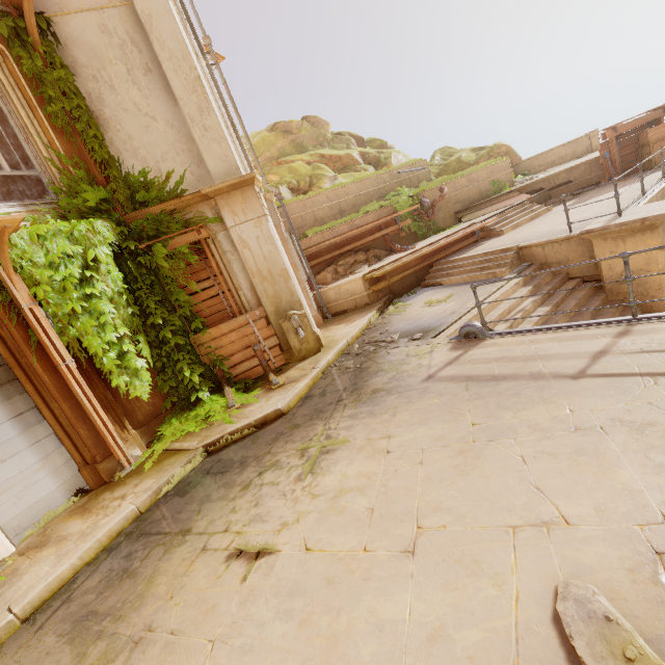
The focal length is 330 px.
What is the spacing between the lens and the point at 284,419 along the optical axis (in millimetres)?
6121

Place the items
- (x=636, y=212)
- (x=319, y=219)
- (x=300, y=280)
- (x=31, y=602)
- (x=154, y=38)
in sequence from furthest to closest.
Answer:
(x=319, y=219)
(x=300, y=280)
(x=636, y=212)
(x=154, y=38)
(x=31, y=602)

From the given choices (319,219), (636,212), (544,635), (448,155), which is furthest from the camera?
(448,155)

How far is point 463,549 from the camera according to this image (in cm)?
267

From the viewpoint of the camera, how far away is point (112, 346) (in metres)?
6.35

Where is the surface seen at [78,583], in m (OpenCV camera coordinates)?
(-3.10, 3.06, 4.05)

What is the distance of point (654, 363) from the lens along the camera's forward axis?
3.81 m

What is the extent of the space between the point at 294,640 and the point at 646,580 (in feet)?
7.92

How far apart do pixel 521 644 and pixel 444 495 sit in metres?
1.26

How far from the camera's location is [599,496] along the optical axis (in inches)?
104

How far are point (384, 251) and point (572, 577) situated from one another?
513 inches

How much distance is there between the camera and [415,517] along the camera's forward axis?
311cm

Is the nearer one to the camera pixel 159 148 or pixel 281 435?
pixel 281 435

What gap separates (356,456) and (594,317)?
22.8ft

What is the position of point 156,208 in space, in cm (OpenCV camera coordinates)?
(-380, -268, 718)

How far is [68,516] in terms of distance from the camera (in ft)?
17.7

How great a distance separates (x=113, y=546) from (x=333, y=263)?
11.1 metres

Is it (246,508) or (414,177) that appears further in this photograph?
(414,177)

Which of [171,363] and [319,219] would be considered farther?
[319,219]

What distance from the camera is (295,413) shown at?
6.18 meters

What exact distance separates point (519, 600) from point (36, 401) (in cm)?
712

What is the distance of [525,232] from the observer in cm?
1119

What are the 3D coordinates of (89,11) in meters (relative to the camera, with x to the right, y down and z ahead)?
(-4.87, -6.44, 6.68)
